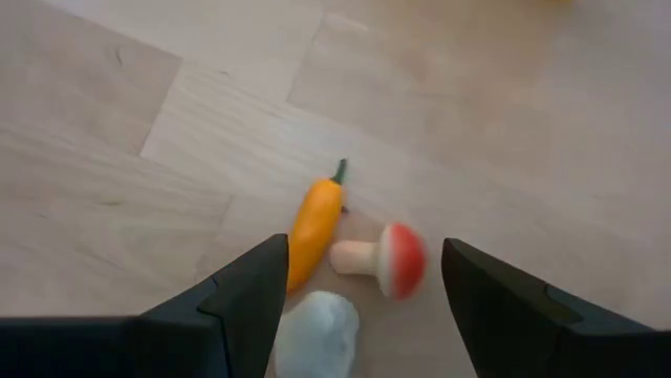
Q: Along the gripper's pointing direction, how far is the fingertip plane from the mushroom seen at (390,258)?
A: 0.009 meters
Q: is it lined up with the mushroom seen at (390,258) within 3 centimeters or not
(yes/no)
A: yes
